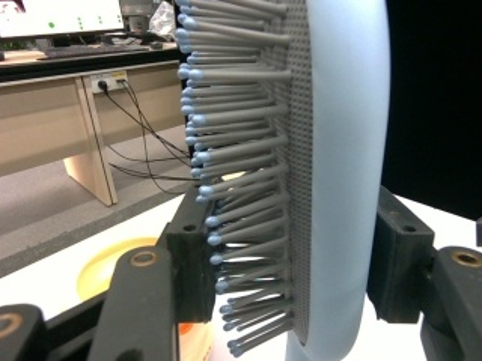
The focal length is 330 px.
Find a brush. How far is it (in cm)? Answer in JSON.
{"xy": [285, 71], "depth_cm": 6.8}
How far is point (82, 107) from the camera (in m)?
1.480
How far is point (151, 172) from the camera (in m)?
2.104
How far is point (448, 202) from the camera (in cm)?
65.8
